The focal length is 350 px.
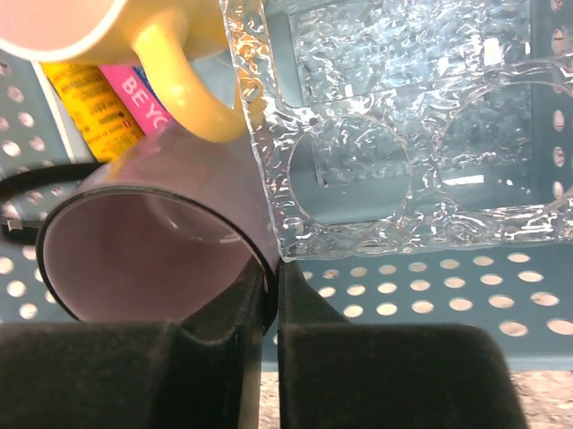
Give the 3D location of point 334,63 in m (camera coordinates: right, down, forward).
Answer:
(0.022, -0.076, 0.172)

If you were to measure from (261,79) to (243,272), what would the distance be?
0.06 metres

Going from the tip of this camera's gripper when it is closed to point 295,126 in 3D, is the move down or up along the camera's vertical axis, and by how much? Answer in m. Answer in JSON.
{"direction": "up", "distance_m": 0.046}

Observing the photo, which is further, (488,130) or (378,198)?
(378,198)

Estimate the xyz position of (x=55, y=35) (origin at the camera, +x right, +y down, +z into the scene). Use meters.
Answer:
(-0.066, -0.051, 0.098)

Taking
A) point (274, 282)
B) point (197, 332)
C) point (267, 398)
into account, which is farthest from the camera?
point (267, 398)

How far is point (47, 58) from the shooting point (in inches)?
3.73

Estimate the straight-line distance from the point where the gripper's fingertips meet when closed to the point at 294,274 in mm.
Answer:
35

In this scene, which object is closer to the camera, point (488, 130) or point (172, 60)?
point (172, 60)

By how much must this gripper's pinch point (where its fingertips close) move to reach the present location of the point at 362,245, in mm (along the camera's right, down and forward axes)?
(29, -10, -37)

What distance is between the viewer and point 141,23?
0.298 feet

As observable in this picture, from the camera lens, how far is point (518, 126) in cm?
16.1

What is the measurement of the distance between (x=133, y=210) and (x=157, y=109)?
54 millimetres

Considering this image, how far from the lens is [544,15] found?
0.14 meters

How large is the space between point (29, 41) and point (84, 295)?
0.314ft

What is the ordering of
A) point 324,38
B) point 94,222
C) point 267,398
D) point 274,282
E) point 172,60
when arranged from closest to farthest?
1. point 172,60
2. point 274,282
3. point 94,222
4. point 324,38
5. point 267,398

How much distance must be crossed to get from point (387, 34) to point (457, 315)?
0.419 feet

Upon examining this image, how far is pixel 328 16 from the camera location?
0.543 feet

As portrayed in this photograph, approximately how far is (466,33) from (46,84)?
236 millimetres

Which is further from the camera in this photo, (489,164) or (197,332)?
(489,164)

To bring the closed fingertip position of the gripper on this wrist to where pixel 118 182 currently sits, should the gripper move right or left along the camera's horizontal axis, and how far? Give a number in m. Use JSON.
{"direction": "left", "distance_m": 0.048}

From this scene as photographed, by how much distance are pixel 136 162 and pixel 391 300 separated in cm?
11.8

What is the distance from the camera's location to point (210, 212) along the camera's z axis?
4.38 inches

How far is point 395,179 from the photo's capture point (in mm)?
184

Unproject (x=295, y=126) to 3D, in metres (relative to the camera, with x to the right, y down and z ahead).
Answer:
(0.002, -0.027, 0.104)

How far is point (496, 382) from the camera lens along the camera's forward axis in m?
0.03

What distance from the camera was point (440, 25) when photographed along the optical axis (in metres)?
0.15
